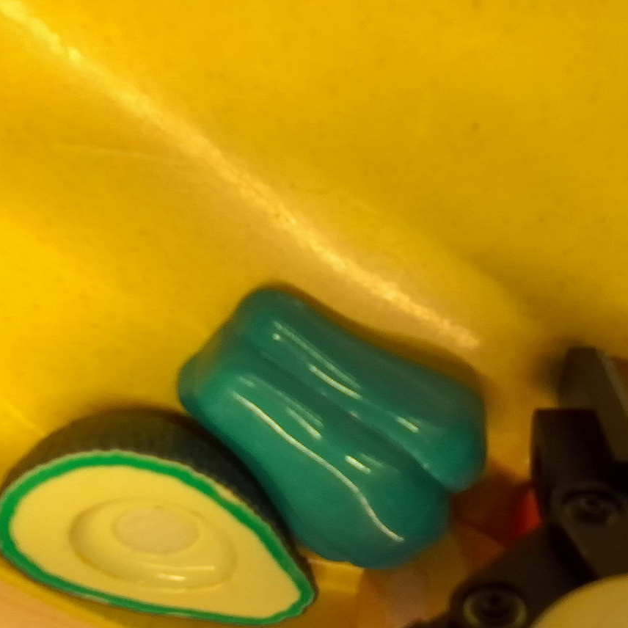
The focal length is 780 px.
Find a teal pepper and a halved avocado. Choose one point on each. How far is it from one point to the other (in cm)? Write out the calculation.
Teal pepper: at (334, 427), depth ≈ 13.9 cm
Halved avocado: at (156, 535), depth ≈ 15.0 cm
Gap across the image ≈ 4.1 cm
Depth gap = 15.0 - 13.9 = 1.1 cm
Straight-line distance = sqrt(gap across the image^2 + depth gap^2) = sqrt(4.1^2 + 1.1^2) = 4.2 cm
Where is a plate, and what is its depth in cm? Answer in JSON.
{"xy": [599, 147], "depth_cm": 12.9}
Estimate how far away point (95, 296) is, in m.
0.142
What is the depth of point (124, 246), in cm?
13.7
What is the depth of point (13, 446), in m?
0.156
